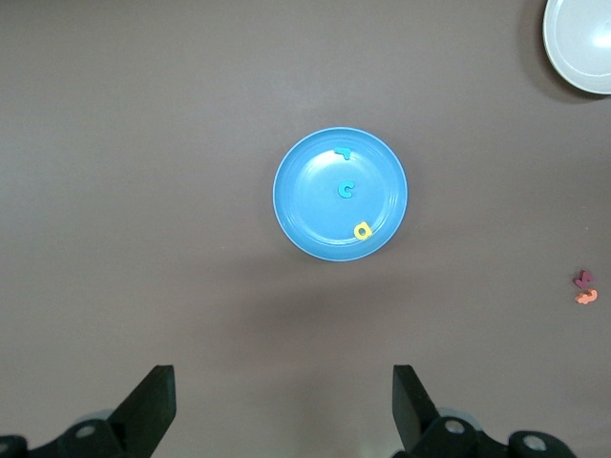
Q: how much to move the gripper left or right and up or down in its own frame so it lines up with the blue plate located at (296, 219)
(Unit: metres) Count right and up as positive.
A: -0.009, 0.047
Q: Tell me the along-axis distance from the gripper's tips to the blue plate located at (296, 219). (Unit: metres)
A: 0.407
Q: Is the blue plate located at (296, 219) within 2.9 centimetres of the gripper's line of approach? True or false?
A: false
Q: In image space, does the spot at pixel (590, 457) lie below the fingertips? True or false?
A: true
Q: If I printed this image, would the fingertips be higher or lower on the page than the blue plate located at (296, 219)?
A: lower
